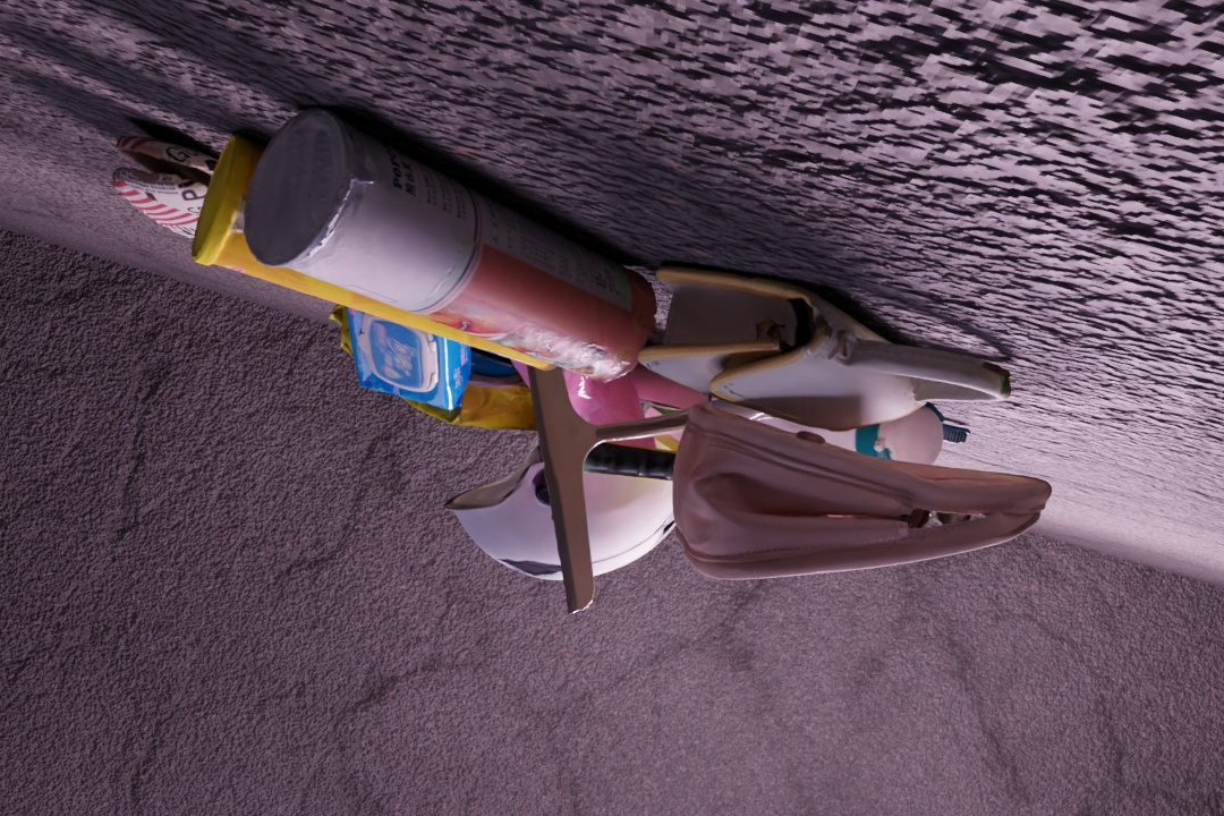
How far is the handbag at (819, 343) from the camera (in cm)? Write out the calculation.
Edge pixels: (657, 274), (1010, 392)
Actual span parallel to the image plane ≈ 20.6 cm
Apparent span = sqrt((1010 - 657)^2 + (392 - 274)^2) = 372 px
Focal length ≈ 1040 px
Depth = focal length * actual span / apparent span = 1040 * 20.6 / 372 = 57.6 cm
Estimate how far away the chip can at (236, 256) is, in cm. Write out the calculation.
Edge pixels: (192, 253), (550, 364)
Actual span parallel to the image plane ≈ 21.8 cm
Apparent span = sqrt((550 - 192)^2 + (364 - 253)^2) = 375 px
Depth = focal length * actual span / apparent span = 1040 * 21.8 / 375 = 60.5 cm
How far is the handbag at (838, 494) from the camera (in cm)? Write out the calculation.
Edge pixels: (676, 453), (1027, 530)
Actual span parallel to the image plane ≈ 22.5 cm
Apparent span = sqrt((1027 - 676)^2 + (530 - 453)^2) = 359 px
Depth = focal length * actual span / apparent span = 1040 * 22.5 / 359 = 65.2 cm
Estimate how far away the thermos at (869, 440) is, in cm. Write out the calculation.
Edge pixels: (715, 406), (939, 412)
Actual span parallel to the image plane ≈ 18.5 cm
Apparent span = sqrt((939 - 715)^2 + (412 - 406)^2) = 224 px
Depth = focal length * actual span / apparent span = 1040 * 18.5 / 224 = 85.9 cm
